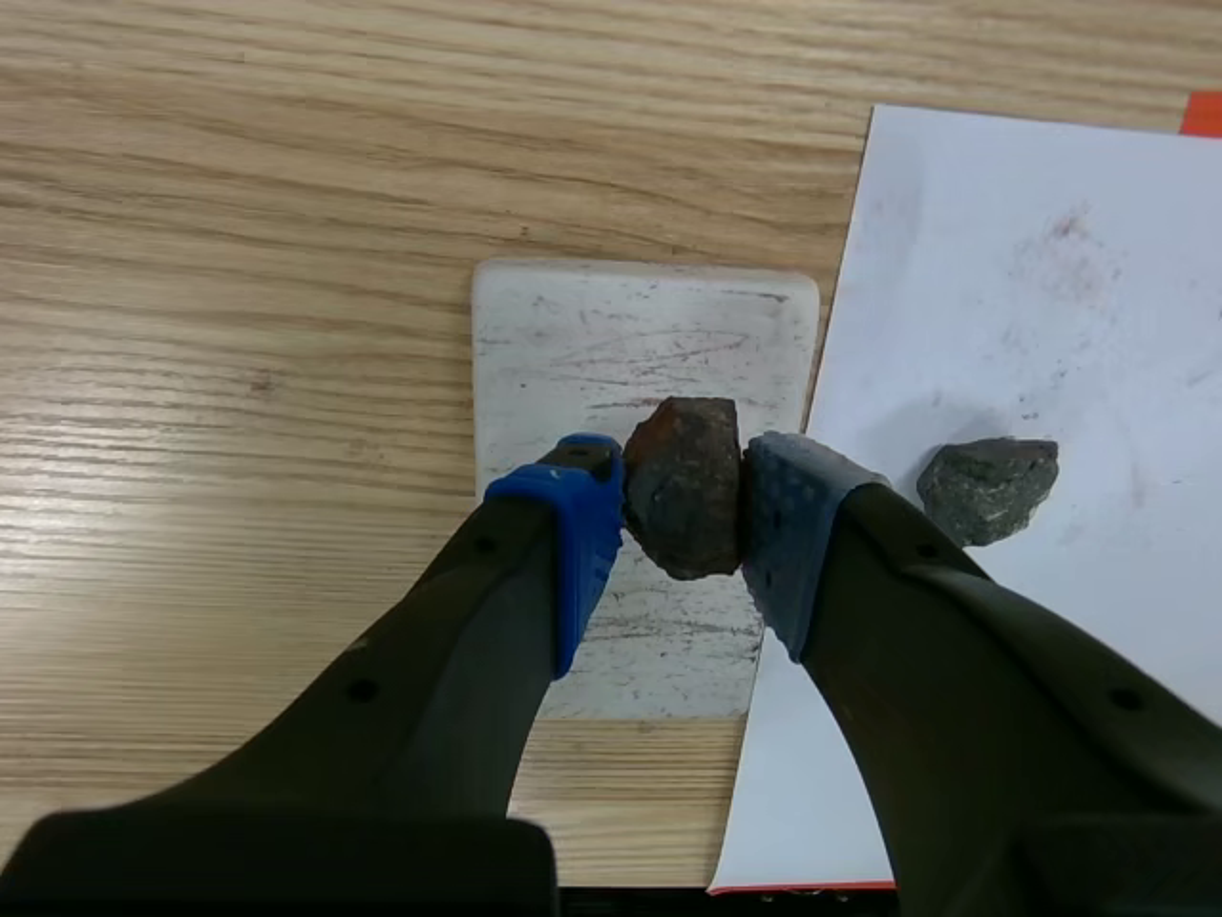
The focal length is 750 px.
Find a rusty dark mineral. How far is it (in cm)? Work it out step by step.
Location: (680, 457)
Edges: (682, 398), (682, 579)
Size in pixels = 579 - 398 = 181 px
Physical size ~ 3.3 cm
Depth = focal length * physical size / size in pixels = 750 * 3.3 / 181 = 13.7 cm
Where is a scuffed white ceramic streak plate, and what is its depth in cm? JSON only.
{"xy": [583, 342], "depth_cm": 13.0}
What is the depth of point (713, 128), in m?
0.126
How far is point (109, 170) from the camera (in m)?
0.125
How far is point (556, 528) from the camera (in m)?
0.114
